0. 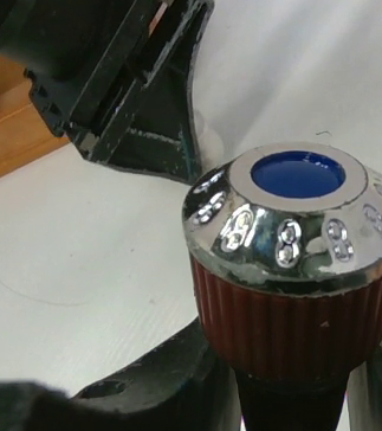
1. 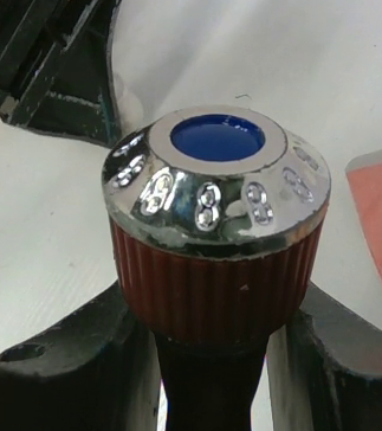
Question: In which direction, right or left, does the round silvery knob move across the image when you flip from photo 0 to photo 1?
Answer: left

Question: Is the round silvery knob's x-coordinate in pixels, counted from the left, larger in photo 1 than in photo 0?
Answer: no

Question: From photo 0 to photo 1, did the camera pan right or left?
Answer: right

